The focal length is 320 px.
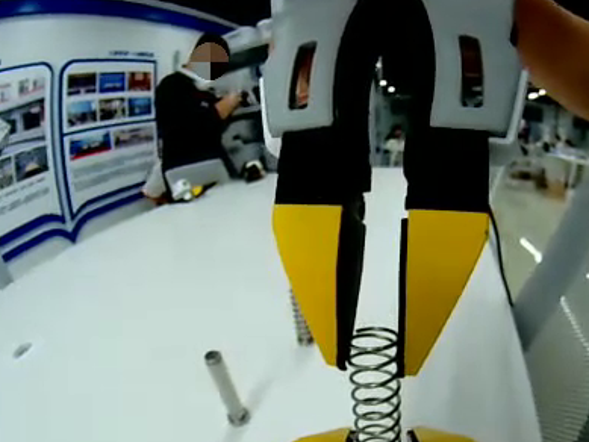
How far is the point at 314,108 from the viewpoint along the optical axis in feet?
0.293

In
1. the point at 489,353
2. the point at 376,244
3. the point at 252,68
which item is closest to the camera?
the point at 489,353

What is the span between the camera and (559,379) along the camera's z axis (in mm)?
179

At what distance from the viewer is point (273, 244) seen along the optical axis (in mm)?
565

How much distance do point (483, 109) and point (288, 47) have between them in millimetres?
64

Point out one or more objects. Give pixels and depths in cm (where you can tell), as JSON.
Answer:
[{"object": "spring", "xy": [373, 398]}, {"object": "bare pin", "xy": [226, 386], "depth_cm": 18.2}]

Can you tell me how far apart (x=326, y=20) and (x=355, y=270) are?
3.21 inches

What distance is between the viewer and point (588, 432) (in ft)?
0.357

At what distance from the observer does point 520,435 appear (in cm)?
12.8

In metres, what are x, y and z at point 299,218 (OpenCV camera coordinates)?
(0.001, -0.001, 0.085)

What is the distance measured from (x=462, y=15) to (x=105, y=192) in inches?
97.50

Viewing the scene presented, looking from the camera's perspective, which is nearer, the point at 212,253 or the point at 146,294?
the point at 146,294

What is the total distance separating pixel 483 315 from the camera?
0.867ft

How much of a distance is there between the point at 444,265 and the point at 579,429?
0.213 metres

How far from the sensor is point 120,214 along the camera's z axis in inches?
86.65

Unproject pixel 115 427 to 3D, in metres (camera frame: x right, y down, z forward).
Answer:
(-0.157, 0.149, 0.190)

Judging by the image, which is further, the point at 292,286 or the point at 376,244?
the point at 376,244

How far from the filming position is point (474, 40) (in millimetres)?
73
